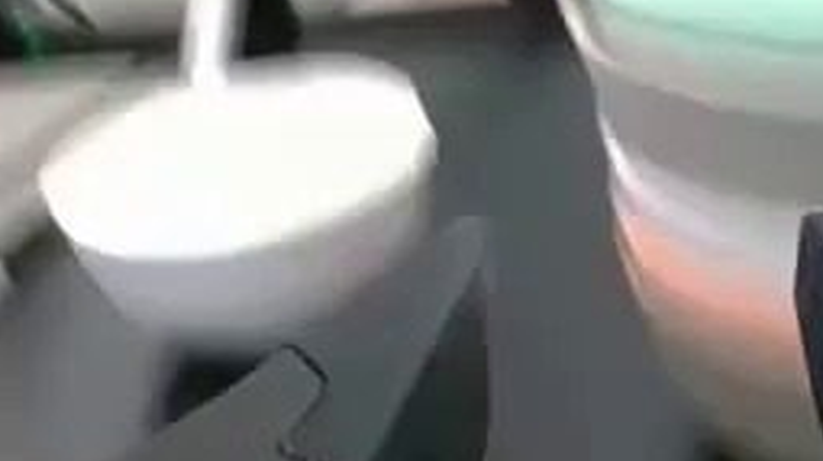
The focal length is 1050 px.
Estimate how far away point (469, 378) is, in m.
0.089
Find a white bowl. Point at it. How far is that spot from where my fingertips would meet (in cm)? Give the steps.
Where the fingertips would meet: at (644, 258), depth ~ 10.9 cm
White bowl: at (233, 198), depth ~ 47.4 cm
Ahead = object depth - fingertip depth = 47.4 - 10.9 = 36.5 cm
Right of the fingertips ~ -15.1 cm
Down from the fingertips ~ 3.5 cm
Total distance = sqrt(ahead**2 + right**2 + down**2) = sqrt(36.5**2 + (-15.1)**2 + 3.5**2) = 39.7 cm
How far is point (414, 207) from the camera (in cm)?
41.6
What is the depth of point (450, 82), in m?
0.692
